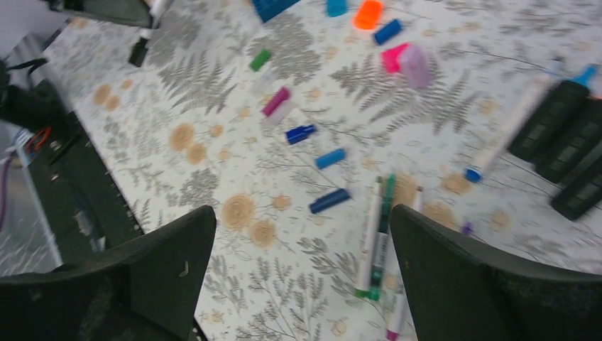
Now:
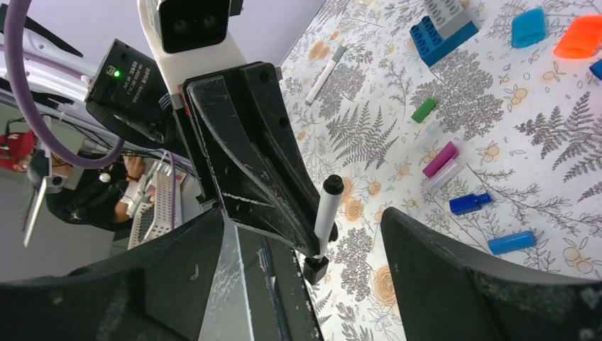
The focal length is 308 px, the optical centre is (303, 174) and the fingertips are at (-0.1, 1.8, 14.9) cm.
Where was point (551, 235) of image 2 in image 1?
[353, 150]
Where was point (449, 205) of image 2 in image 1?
[285, 136]
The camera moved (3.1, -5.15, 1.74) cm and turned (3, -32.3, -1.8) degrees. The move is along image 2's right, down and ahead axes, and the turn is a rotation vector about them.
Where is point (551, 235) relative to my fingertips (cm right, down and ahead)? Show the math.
In image 1: (353, 150)
Lens distortion: small
Without the rotation = (353, 150) rotated by (-3, 32.3, 1.8) degrees = (576, 167)
Disparity in y = 167 - 235 = -68 px
Pixels from centre = 167 - 174 = -7 px
Depth = (focal length × move down - pixels from centre × move ahead) / disparity = (308 × (-5.15) - (-7) × 1.74) / (-68) = (-1586.2 - (-12.18)) / (-68) = -1574.02 / (-68) = 23.1 cm
Right of the camera ≈ 18.8 cm
Down from the camera ≈ 4.7 cm
Offset = (right, down, depth) - fingertips = (18.8, 4.7, 23.1) - (-0.1, 1.8, 14.9) = (18.9, 2.9, 8.2) cm
Is that point where the fingertips would close? no
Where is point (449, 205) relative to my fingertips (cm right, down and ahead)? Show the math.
In image 1: (285, 136)
Lens distortion: small
Without the rotation = (285, 136) rotated by (-3, 32.3, 1.8) degrees = (474, 151)
Disparity in y = 151 - 205 = -54 px
Pixels from centre = 151 - 174 = -23 px
Depth = (focal length × move down - pixels from centre × move ahead) / disparity = (308 × (-5.15) - (-23) × 1.74) / (-54) = (-1586.2 - (-40.02)) / (-54) = -1546.18 / (-54) = 28.6 cm
Right of the camera = (x - centre x) × depth / focal length = (449 - 303) × 28.6 / 308 = 13.6 cm
Down from the camera = (y - centre y) × depth / focal length = (205 - 174) × 28.6 / 308 = 2.9 cm
Offset = (right, down, depth) - fingertips = (13.6, 2.9, 28.6) - (-0.1, 1.8, 14.9) = (13.7, 1.1, 13.7) cm
Is that point where the fingertips would close? no
